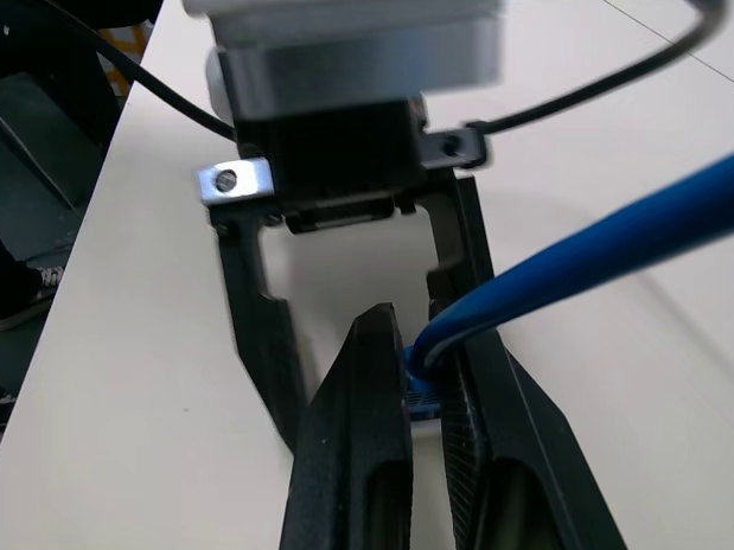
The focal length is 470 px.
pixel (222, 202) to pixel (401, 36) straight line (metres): 0.061
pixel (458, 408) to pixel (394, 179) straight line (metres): 0.059
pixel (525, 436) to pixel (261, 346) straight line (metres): 0.074
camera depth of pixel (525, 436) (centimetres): 6.2
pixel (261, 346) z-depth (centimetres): 11.8
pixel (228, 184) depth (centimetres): 11.7
